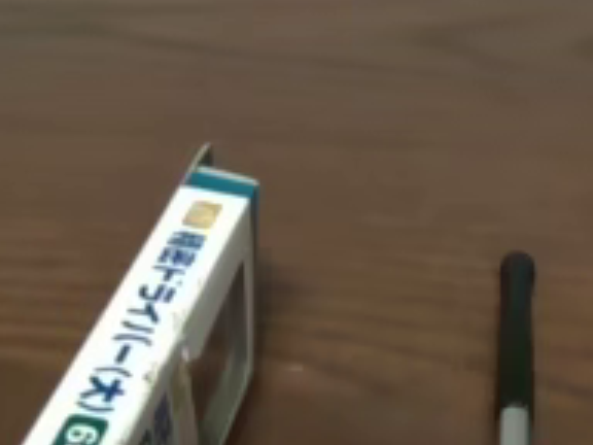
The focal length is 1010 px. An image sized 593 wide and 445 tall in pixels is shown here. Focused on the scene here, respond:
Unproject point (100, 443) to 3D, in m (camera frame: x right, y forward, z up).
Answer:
(-0.040, 0.225, -0.046)

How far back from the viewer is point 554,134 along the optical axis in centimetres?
44.5

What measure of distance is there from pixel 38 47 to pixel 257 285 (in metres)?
0.232

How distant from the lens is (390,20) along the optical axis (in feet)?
1.779

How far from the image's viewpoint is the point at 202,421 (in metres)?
0.281

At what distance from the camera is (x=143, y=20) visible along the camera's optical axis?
1.842ft

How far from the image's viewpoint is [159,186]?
17.05 inches

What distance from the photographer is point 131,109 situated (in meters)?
0.486

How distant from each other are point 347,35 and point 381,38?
1.9cm

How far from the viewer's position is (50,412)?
230 mm

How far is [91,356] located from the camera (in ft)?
0.797

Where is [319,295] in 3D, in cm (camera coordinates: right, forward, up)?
(1.0, 37.1, -2.6)

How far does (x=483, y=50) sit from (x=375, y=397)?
0.242 meters

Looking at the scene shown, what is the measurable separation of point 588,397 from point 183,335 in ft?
0.463

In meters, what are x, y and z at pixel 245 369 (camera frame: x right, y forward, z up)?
(-0.014, 0.319, -0.044)

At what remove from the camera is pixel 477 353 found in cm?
34.0
